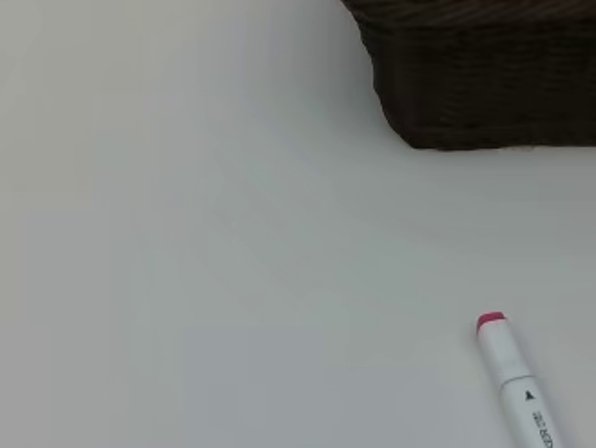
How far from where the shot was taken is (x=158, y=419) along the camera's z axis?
441 mm

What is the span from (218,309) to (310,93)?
0.158 metres

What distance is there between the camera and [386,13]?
0.475 m

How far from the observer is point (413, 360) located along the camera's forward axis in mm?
460

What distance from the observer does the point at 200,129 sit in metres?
0.572

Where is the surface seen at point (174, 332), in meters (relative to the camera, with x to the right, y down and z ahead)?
(-0.053, 0.047, 0.474)

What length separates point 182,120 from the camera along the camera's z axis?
57.7 centimetres

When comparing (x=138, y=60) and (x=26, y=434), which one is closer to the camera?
(x=26, y=434)

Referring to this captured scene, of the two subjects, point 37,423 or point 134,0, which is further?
point 134,0

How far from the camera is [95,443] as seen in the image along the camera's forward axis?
0.433 metres

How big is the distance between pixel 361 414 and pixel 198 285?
0.332 feet

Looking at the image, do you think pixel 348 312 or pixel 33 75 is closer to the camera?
pixel 348 312

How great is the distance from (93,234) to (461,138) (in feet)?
0.608

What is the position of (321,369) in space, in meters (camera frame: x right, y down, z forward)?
(0.010, 0.061, 0.457)

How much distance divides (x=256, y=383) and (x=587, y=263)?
163 mm

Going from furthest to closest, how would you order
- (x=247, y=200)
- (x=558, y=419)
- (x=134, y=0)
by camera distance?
(x=134, y=0) → (x=247, y=200) → (x=558, y=419)

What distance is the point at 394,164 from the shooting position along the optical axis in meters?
0.550

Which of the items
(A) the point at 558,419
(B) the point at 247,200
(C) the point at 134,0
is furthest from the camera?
(C) the point at 134,0

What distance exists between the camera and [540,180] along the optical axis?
1.769 ft

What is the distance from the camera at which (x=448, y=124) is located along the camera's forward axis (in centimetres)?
54.0

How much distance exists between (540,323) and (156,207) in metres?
0.189

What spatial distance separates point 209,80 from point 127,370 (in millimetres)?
200

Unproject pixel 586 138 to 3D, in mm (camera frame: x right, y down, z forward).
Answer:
(144, -42, 553)
